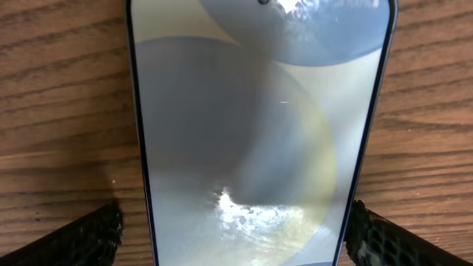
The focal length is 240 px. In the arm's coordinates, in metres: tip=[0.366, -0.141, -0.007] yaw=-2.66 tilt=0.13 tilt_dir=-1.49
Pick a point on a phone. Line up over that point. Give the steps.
Phone: at (256, 70)
Spot straight below the gripper: (234, 218)
Gap right in the image ≈ 0.006 m
Gap up in the image ≈ 0.058 m
Image right, in the arm's axes = (cos(yaw), sin(yaw)) = (cos(-2.66), sin(-2.66)) = (-0.886, -0.463)
Image up, in the arm's axes = (-sin(yaw), cos(yaw)) = (0.463, -0.886)
Move = gap right * image right + gap up * image up = 0.006 * (-0.886, -0.463) + 0.058 * (0.463, -0.886) = (0.022, -0.054) m
New position = tip + move = (0.366, -0.141) + (0.022, -0.054) = (0.388, -0.195) m
Length of the move = sqrt(0.022^2 + (-0.054)^2) = 0.058 m
Already lined up (within 0.02 m)? 0.058 >= 0.02, so no
